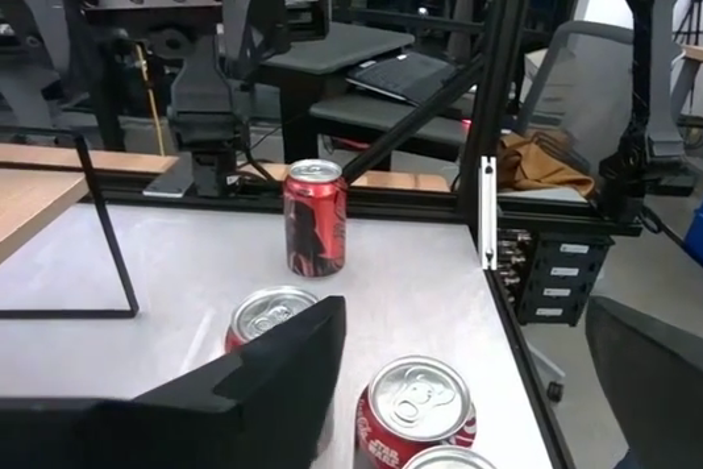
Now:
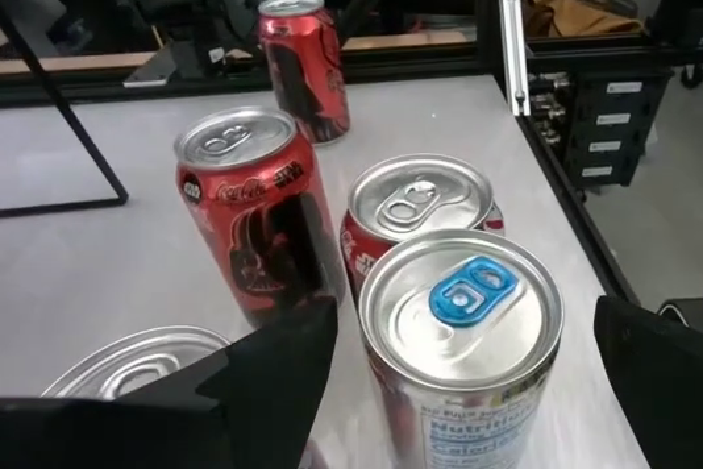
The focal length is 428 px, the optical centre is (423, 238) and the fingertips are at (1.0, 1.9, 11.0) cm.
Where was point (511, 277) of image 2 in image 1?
out of view
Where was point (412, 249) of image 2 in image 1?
[420, 459]
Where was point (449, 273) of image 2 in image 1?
out of view
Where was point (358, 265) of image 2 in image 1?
[371, 447]
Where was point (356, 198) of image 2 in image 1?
[373, 388]
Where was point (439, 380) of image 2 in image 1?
out of view
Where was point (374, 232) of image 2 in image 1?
[386, 425]
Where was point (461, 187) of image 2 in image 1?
[448, 390]
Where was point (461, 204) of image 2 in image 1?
[448, 406]
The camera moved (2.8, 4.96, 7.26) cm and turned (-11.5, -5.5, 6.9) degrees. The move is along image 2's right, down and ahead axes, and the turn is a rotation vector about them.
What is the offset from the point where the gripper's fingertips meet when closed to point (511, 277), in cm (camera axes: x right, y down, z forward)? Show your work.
Same point in image 1: out of view, so can't triangulate
Depth by eye ~ 10.5 cm
Right of the camera = (x - centre x) * depth / focal length = (511 - 423) * 10.5 / 428 = 2.2 cm
Down from the camera = (y - centre y) * depth / focal length = (277 - 238) * 10.5 / 428 = 1.0 cm
From the fingertips = (right, down, depth) - fingertips = (2.2, 1.0, 10.5) - (1.0, 1.9, 11.0) = (1.2, -0.9, -0.5) cm
Between the fingers? maybe
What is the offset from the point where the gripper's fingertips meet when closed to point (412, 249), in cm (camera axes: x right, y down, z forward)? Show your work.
Same point in image 1: (420, 459)
Lens distortion: small
With the camera's turn undone = (420, 459) rotated by (11.5, 5.5, -6.9) degrees = (480, 357)
Shift in y = 357 - 249 = 108 px
Pixels from centre = 357 - 238 = 119 px
Depth = (focal length * move down - pixels from centre * move ahead) / shift = (428 * 4.96 - 119 * 7.26) / 108 = (2122.88 - 863.94) / 108 = 1258.94 / 108 = 11.7 cm
Right of the camera = (x - centre x) * depth / focal length = (412 - 423) * 11.7 / 428 = -0.3 cm
Down from the camera = (y - centre y) * depth / focal length = (249 - 238) * 11.7 / 428 = 0.3 cm
From the fingertips = (right, down, depth) - fingertips = (-0.3, 0.3, 11.7) - (1.0, 1.9, 11.0) = (-1.3, -1.6, 0.7) cm
Between the fingers? maybe
